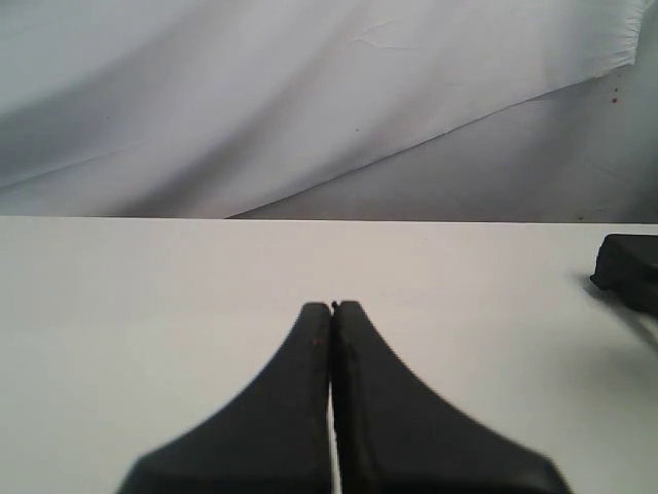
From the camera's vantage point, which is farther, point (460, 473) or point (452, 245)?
point (452, 245)

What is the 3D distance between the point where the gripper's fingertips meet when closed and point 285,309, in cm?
39.7

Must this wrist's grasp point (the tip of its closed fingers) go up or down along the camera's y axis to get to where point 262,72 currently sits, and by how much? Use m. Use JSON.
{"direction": "up", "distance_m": 0.291}

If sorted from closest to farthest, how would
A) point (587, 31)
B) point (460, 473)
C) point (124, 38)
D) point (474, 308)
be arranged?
point (460, 473) < point (474, 308) < point (124, 38) < point (587, 31)

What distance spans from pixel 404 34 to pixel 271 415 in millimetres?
910

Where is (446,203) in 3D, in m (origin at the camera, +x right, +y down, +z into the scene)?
(0.250, -0.044, 1.062)

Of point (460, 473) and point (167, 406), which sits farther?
point (167, 406)

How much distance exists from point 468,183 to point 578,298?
1.706 feet

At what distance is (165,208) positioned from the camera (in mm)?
942

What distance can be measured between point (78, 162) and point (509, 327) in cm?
74.2

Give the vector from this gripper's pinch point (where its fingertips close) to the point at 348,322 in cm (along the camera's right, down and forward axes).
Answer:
(0.3, -1.2, -1.6)

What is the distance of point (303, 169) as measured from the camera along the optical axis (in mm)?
960

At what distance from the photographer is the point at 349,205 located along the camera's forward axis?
1019 millimetres

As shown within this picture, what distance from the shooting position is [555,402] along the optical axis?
0.409m

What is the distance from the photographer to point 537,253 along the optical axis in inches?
25.89

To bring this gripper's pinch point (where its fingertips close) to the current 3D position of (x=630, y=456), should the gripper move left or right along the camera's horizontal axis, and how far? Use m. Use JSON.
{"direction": "right", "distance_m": 0.215}

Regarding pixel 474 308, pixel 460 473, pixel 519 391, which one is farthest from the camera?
pixel 474 308

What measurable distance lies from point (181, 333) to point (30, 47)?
0.590 metres

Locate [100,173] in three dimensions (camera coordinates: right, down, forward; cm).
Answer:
(-39.7, -8.9, 89.0)

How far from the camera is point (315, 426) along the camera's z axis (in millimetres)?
66

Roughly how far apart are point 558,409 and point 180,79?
0.726m

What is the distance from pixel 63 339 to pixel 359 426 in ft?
1.502

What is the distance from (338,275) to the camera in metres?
0.578

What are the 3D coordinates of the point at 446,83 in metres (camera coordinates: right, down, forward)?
(0.222, -0.261, 0.946)

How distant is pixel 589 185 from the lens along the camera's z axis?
3.581ft

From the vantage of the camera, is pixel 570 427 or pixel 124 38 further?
pixel 124 38

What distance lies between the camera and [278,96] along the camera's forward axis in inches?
35.06
